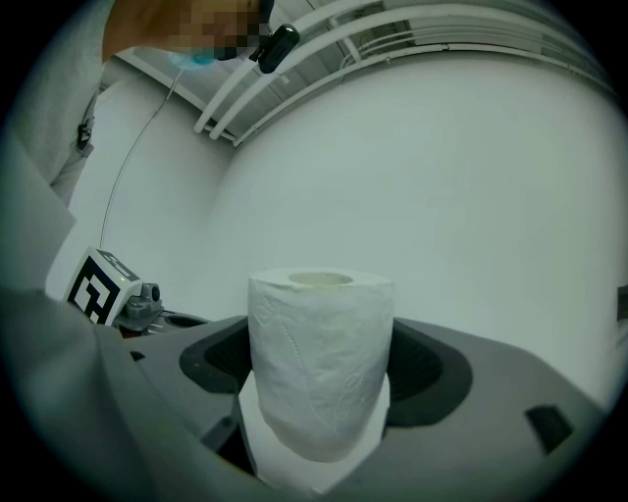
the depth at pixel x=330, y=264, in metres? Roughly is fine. 0.40m
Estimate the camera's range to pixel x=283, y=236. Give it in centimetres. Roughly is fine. 53cm
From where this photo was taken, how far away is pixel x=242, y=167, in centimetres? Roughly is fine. 106cm
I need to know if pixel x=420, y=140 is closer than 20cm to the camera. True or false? false
